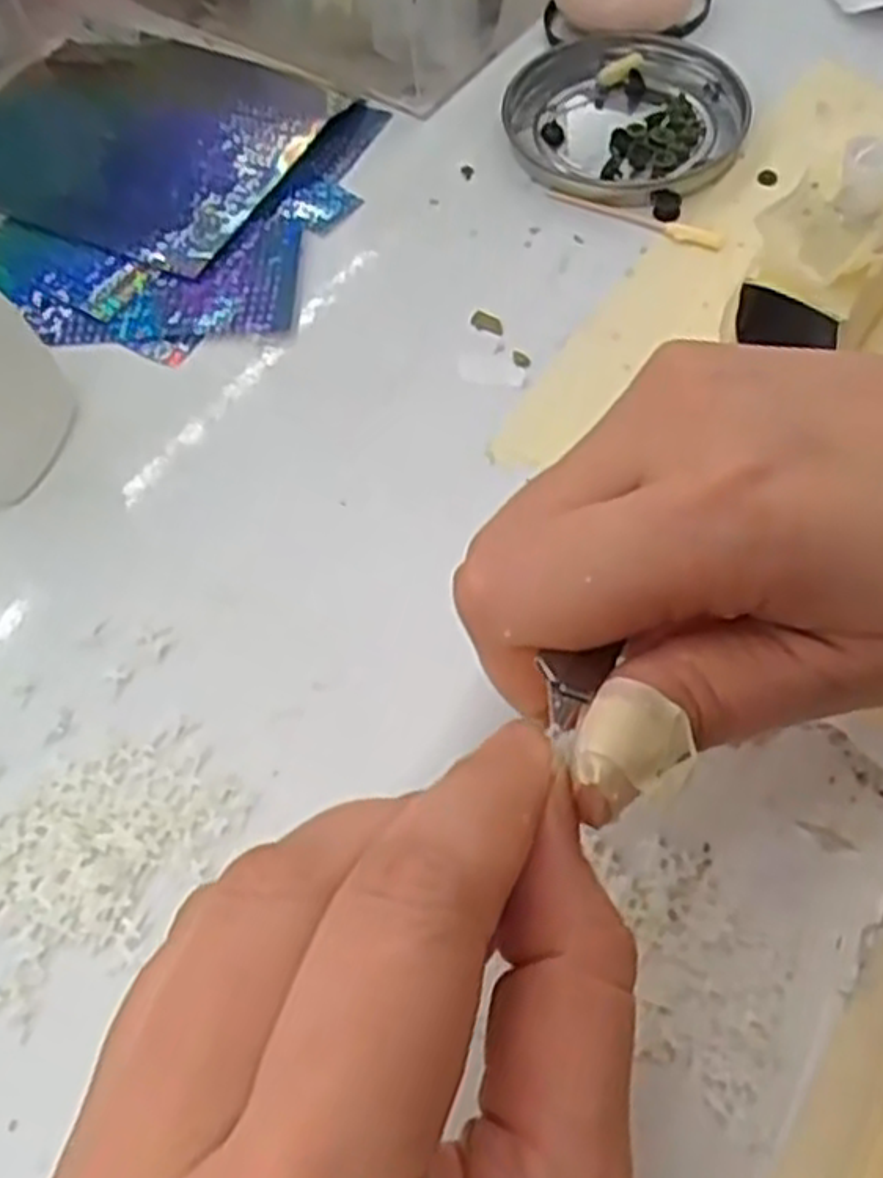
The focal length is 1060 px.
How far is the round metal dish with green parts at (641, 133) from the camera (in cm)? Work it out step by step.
Edge pixels: (502, 119), (752, 119)
Real size ≈ 8.3 cm
Size in the image = 752 - 502 = 250 px
Distance = focal length · real size / size in the image = 1060 · 8.3 / 250 = 35.2 cm
